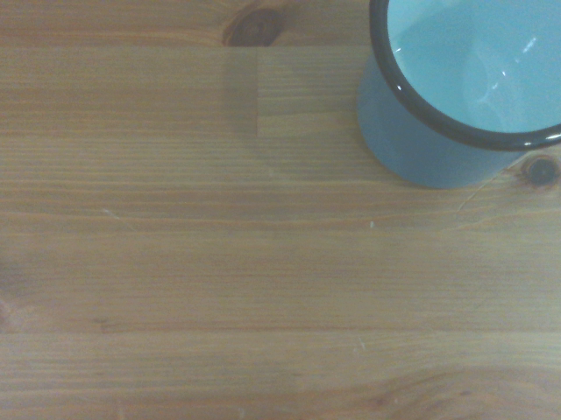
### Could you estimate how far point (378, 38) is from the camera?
18.4 centimeters.

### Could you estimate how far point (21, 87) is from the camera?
26.0 centimeters.

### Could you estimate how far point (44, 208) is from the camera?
25.0 centimeters.

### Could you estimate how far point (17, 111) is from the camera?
25.8 centimeters.

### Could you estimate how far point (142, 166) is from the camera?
25.3 centimeters.

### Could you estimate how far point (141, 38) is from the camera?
26.4 centimeters.

